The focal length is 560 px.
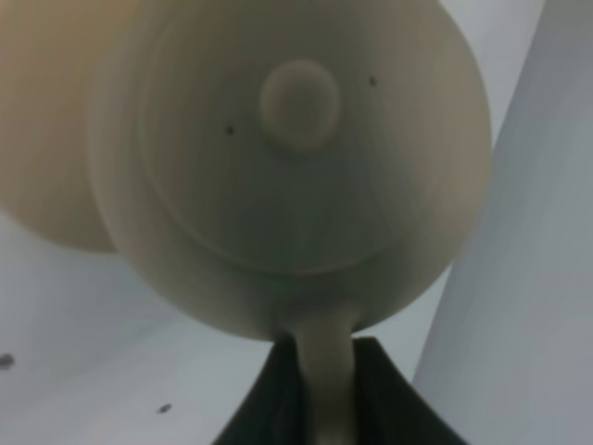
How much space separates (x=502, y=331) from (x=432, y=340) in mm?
54

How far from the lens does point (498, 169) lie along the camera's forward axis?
349mm

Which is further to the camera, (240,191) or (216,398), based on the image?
(216,398)

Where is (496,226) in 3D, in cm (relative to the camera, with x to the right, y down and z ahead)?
(13.3, 0.2, 38.4)

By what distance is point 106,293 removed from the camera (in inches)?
8.65

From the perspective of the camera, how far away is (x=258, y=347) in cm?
30.1

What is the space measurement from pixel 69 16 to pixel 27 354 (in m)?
0.126

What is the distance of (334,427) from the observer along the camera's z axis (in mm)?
97

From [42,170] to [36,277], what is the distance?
44 mm

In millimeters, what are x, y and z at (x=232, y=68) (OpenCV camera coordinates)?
(-16, -39, 140)

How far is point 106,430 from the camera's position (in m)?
0.264

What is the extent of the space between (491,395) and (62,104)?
1.370ft

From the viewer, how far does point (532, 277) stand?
39.3cm

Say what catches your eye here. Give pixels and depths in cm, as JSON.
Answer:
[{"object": "brown teapot", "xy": [299, 140], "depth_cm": 14.3}]

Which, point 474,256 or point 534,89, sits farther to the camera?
point 474,256

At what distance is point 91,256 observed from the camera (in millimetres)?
207

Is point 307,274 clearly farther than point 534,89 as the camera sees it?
No

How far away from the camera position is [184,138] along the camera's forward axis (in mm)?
141
